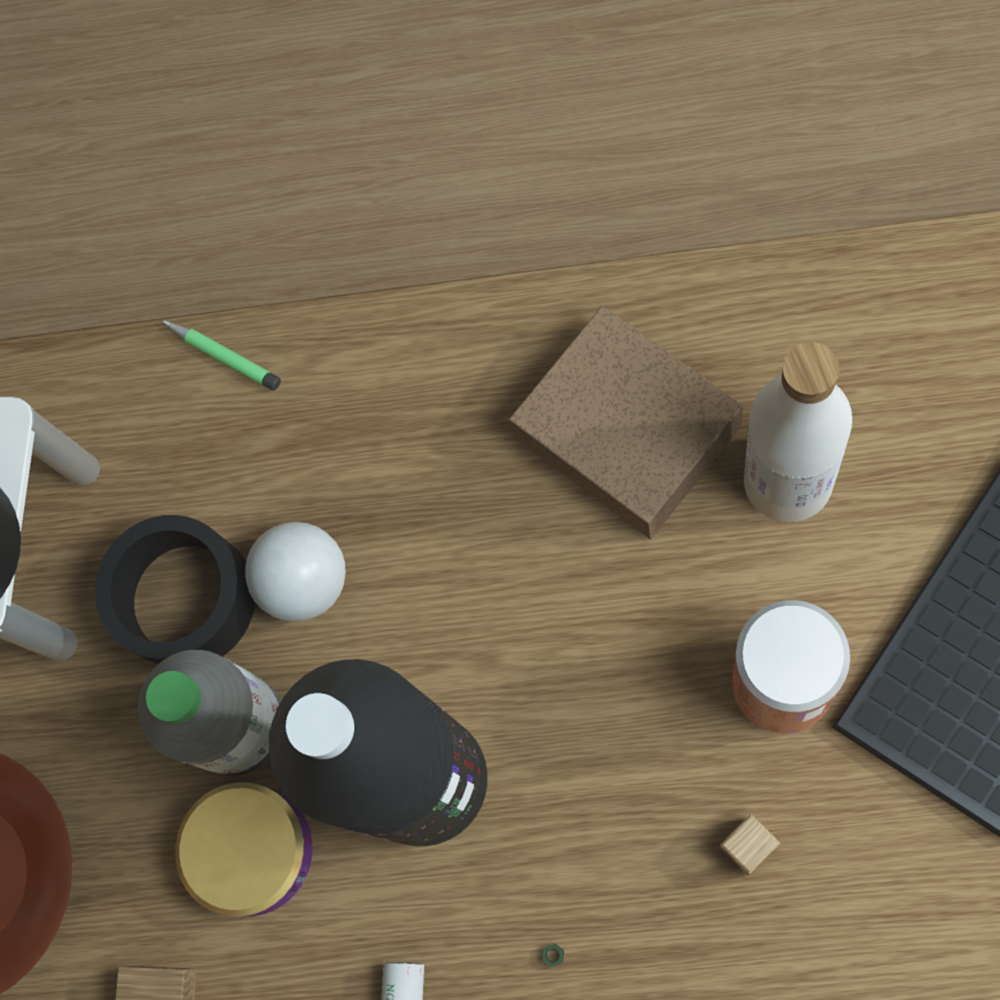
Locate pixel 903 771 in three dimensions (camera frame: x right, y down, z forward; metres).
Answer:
(0.256, 0.173, 1.037)

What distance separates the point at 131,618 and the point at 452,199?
3.907 feet

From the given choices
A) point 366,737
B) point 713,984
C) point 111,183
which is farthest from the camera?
point 111,183

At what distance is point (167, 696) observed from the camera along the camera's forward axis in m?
0.972

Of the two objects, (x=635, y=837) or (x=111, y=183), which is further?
(x=111, y=183)

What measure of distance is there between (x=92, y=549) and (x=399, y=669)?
0.782 ft

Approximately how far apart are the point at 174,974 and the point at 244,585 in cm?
25.5

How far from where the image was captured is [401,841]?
1.007m

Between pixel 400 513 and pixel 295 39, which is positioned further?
pixel 295 39

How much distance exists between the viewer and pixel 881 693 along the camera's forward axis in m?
1.046

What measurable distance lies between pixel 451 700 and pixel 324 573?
0.122 meters

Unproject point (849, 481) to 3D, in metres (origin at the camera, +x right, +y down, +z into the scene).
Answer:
(0.236, -0.012, 1.100)

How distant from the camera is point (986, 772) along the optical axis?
1029 millimetres

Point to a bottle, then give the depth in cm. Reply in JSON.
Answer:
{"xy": [797, 436], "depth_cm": 94.1}

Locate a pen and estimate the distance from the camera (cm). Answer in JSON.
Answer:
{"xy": [227, 356], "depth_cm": 116.5}

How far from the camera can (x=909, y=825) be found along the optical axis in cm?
104.0

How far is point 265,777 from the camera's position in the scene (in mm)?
1097

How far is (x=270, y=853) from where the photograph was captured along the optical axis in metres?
1.049

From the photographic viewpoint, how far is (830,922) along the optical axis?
1.031 m
